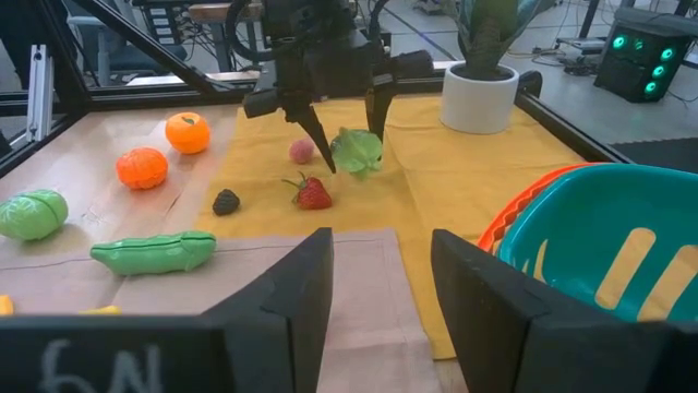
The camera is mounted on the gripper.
Seen from the camera, which direction should I sweep my arm to get from the fruit @ (188, 131) over to the red strawberry @ (313, 200): right or left? Answer: right
Would the right arm have the shorter reach to the fruit @ (188, 131), if arms stood at the photo's left and right edges? Answer: no
Would a line sliding down from the top of the photo reach the red strawberry @ (313, 200) before the fruit @ (188, 131)? Answer: no
